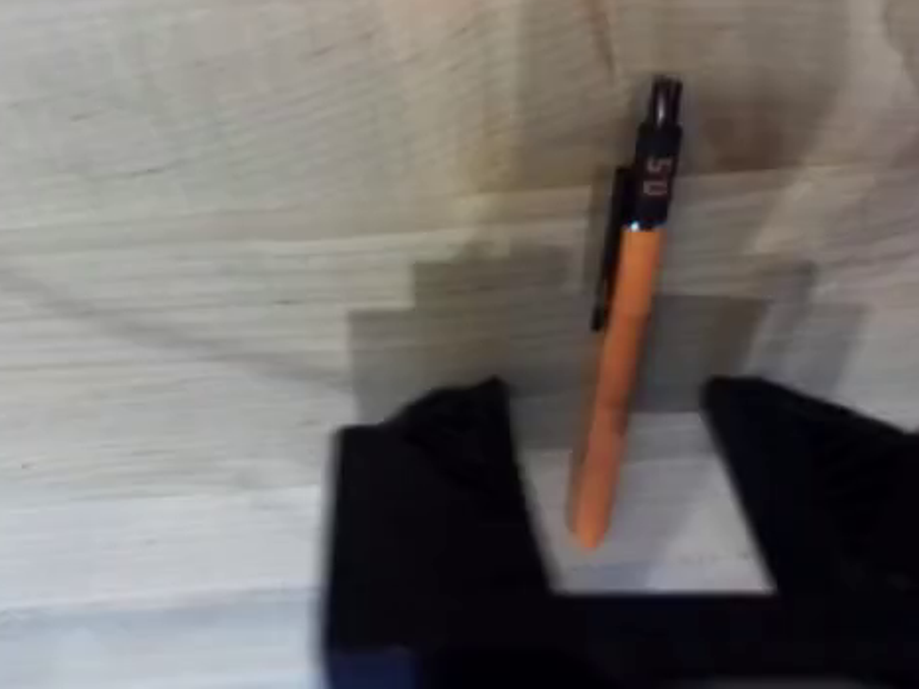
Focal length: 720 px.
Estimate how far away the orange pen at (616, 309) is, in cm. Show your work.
Physical size ≈ 1.3 cm
Opposite edges: (596, 306), (648, 315)
Size in pixels = √((648 − 596)² + (315 − 306)²) = 53 px
Distance = focal length × physical size ÷ size in pixels = 720 × 1.3 ÷ 53 = 17.7 cm
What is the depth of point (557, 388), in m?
0.206
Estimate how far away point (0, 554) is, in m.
0.234
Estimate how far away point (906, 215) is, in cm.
18.2
